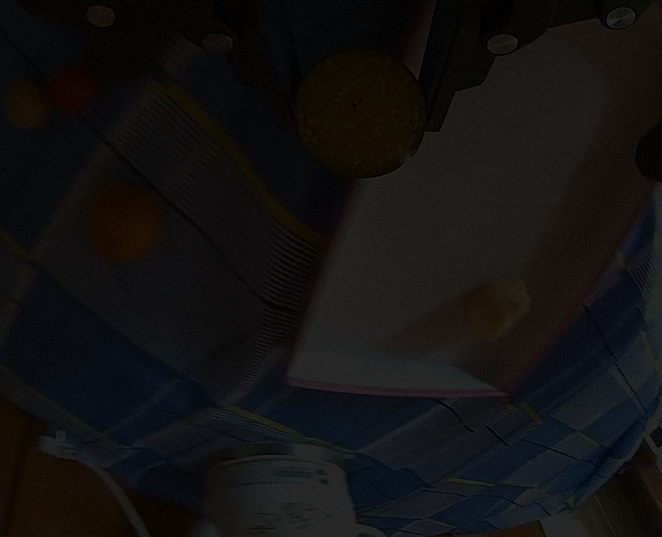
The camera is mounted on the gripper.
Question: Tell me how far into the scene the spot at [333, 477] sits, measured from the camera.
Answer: Approx. 36.2 cm.

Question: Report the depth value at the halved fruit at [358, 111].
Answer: Approx. 9.7 cm.

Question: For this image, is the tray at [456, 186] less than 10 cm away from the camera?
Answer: No.

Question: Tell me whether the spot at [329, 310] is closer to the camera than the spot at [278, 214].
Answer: No.

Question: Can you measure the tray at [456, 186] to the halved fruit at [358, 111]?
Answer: Approx. 12.8 cm.

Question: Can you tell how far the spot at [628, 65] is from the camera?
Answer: Approx. 16.9 cm.

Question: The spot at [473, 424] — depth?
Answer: Approx. 36.0 cm.

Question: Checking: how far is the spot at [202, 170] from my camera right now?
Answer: Approx. 19.2 cm.

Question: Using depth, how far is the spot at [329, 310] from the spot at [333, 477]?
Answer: Approx. 21.3 cm.

